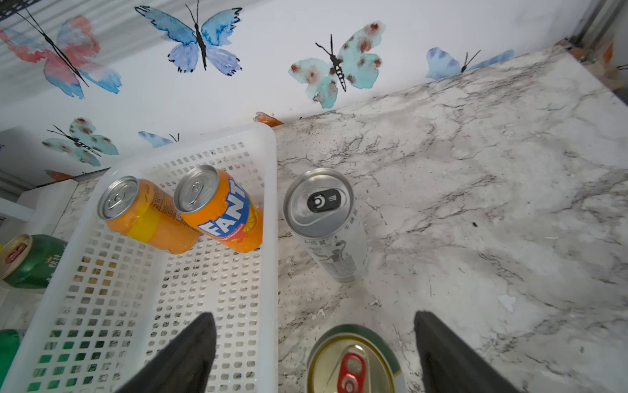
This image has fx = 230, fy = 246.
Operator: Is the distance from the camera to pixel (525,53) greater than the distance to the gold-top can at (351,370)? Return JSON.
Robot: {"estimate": true}
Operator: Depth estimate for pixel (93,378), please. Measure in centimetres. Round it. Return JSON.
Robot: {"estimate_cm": 25}
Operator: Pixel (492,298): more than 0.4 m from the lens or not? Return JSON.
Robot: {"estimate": false}
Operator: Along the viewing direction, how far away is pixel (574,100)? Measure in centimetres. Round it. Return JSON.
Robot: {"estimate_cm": 31}
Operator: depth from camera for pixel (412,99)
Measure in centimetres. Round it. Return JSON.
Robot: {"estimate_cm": 38}
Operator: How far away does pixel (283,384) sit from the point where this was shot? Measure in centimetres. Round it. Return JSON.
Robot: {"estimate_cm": 25}
